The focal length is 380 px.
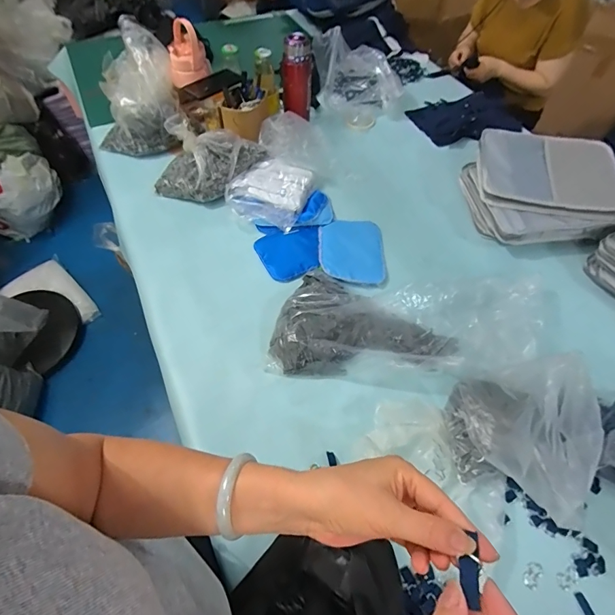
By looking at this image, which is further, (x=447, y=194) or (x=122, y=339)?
(x=122, y=339)

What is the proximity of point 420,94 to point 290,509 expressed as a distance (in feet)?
4.269

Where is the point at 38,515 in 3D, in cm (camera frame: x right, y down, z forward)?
(-14.1, 10.9, 19.9)

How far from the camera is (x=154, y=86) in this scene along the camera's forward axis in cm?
97.7

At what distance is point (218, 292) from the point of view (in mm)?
808

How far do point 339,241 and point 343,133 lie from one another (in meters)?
0.408

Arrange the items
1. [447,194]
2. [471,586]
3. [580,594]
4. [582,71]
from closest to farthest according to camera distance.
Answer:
1. [471,586]
2. [580,594]
3. [447,194]
4. [582,71]

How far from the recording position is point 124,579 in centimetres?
22.1

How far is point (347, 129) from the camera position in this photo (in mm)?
1107

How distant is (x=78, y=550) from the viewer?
20.9 centimetres

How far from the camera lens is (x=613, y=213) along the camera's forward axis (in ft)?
2.656

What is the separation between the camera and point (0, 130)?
1.481 meters

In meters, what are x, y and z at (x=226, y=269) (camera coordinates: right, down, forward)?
(-0.180, -0.084, 0.843)

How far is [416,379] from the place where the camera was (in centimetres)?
71.0

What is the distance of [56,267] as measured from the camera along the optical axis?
5.154 feet

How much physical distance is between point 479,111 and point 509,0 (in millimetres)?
432

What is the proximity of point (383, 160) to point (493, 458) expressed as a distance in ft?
2.645

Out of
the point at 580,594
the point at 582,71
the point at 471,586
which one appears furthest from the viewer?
the point at 582,71

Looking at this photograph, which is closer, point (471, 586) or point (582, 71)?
point (471, 586)

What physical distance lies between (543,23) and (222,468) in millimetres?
1568

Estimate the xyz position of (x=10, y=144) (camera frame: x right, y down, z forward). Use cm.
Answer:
(-120.5, -66.1, 154.2)

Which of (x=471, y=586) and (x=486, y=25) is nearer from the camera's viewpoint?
(x=471, y=586)

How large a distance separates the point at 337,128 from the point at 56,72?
1082 mm
